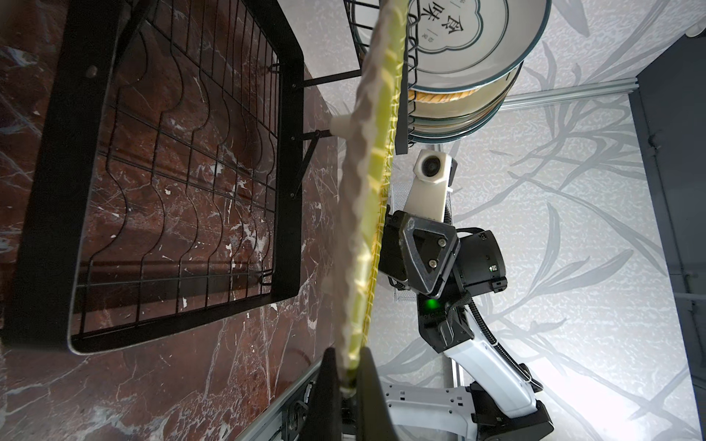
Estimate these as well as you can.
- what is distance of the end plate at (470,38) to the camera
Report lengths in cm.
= 26.7
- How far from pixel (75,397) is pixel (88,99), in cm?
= 19.8
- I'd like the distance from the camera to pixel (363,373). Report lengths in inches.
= 3.0
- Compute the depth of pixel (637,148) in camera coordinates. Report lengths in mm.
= 751
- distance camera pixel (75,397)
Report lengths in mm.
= 181
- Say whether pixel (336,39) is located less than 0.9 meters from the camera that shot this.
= yep
